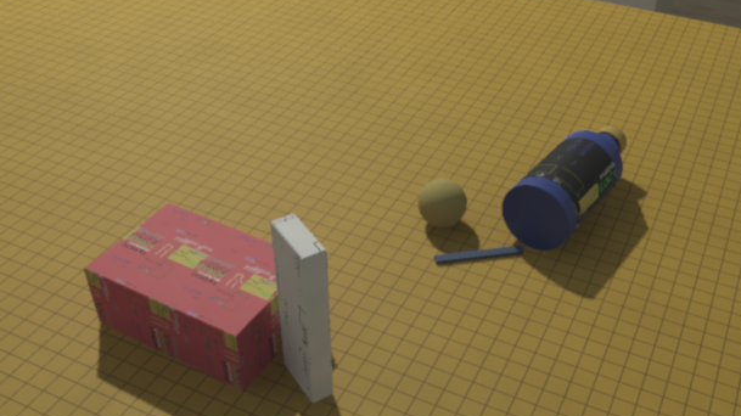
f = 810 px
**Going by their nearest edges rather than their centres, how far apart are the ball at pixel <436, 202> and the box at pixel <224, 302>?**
13.4 cm

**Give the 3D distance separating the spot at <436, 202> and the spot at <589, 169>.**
13.3 cm

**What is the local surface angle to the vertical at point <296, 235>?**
90 degrees

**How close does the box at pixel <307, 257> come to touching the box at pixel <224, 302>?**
1.0 cm

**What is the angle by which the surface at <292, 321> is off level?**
90 degrees

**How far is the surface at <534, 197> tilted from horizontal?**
90 degrees

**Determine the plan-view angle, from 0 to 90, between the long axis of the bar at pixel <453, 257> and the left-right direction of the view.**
10 degrees

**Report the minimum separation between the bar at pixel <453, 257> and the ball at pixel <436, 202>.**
2.9 cm

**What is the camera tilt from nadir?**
53 degrees

